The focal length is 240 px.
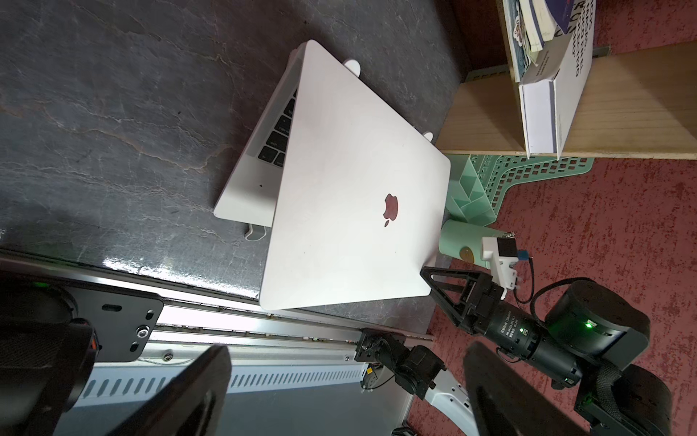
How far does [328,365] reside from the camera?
0.509 metres

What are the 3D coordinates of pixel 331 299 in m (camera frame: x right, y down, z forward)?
(-0.015, 0.079, 0.249)

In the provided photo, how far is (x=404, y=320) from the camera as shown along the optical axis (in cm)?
69.6

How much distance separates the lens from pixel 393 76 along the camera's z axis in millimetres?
487

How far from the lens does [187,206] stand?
0.957 ft

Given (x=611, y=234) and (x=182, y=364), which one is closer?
(x=182, y=364)

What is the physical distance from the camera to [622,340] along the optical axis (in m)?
0.245

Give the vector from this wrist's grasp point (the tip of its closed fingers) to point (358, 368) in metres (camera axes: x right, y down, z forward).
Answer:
(0.030, 0.291, 0.490)

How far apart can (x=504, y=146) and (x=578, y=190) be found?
437 millimetres

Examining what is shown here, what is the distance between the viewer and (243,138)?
1.050ft

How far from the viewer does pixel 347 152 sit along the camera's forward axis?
0.250 meters

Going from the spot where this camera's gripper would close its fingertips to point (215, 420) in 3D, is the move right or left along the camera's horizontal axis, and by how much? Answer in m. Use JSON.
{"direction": "left", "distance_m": 0.046}

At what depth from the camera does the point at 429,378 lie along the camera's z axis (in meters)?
0.493

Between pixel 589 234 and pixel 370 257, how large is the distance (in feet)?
2.521

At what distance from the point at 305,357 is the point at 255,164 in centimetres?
35.7

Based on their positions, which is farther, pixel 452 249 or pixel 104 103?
pixel 452 249

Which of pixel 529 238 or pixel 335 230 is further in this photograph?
pixel 529 238

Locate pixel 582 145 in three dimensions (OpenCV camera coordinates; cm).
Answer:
(41.4, -11.6, 42.7)

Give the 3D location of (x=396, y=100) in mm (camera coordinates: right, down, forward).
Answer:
(104, -225, 505)

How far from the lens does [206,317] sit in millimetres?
325

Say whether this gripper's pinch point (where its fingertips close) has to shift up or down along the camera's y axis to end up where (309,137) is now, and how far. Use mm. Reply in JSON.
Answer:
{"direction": "up", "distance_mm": 116}

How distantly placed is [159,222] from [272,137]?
0.525 feet

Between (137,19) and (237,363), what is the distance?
410 mm

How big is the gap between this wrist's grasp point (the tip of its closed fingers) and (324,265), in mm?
146

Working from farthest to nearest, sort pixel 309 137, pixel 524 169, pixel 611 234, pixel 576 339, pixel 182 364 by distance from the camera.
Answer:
1. pixel 524 169
2. pixel 611 234
3. pixel 182 364
4. pixel 576 339
5. pixel 309 137

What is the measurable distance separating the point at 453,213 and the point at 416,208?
465mm

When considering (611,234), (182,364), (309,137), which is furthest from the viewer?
(611,234)
